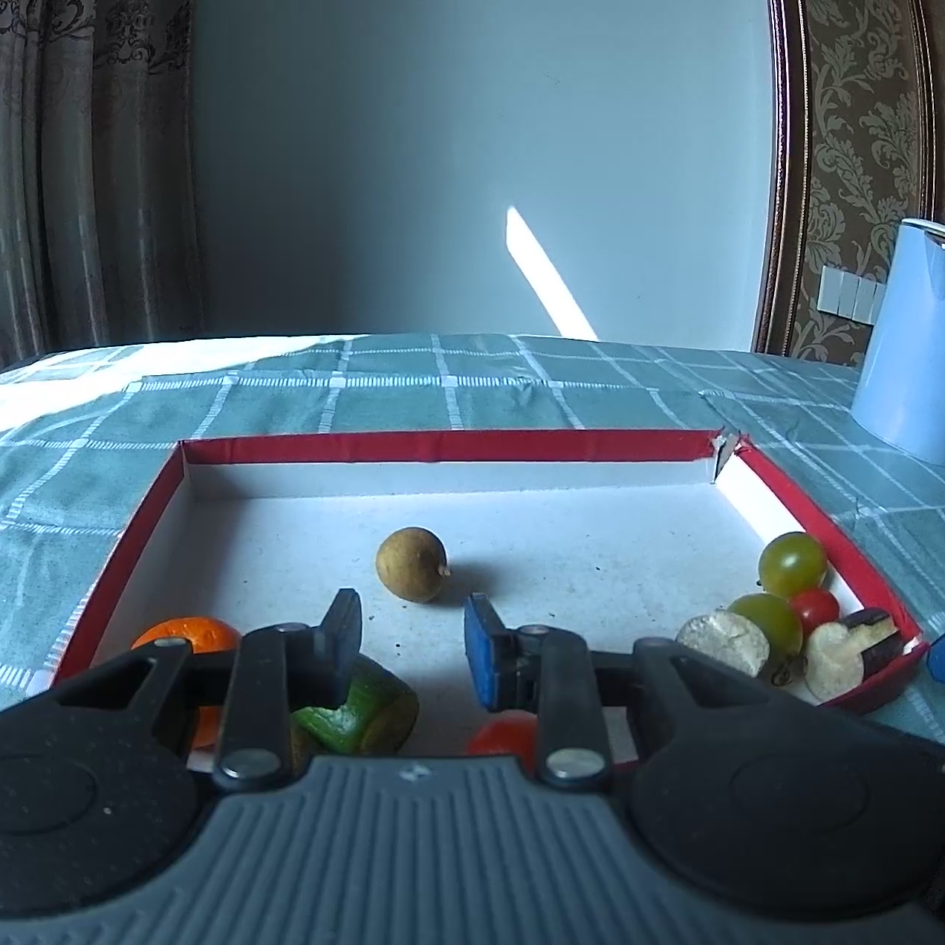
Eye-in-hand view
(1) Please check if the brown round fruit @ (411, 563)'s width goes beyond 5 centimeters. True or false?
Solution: False.
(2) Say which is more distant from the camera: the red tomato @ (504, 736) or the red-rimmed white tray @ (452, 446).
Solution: red-rimmed white tray
